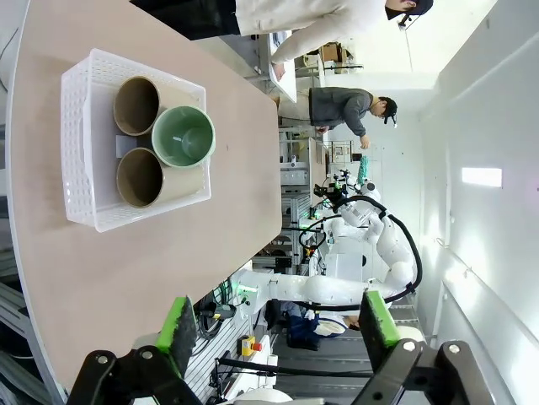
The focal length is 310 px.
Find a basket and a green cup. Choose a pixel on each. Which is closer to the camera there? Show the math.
Basket: pixel (80, 161), depth: about 29.8 cm
Green cup: pixel (184, 137), depth: about 44.5 cm
Comparison: 29.8 < 44.5
Closer: basket
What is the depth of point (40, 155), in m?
0.287
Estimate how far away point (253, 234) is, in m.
0.995
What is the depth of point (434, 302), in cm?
360.9
